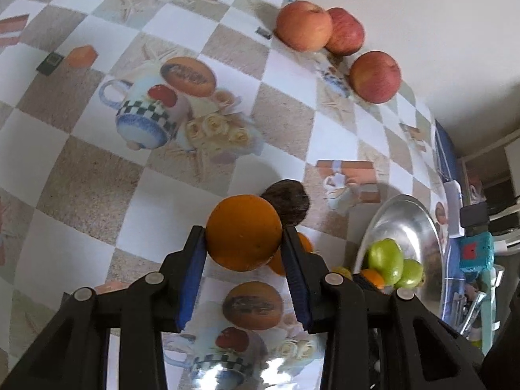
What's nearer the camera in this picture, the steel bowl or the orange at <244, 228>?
The orange
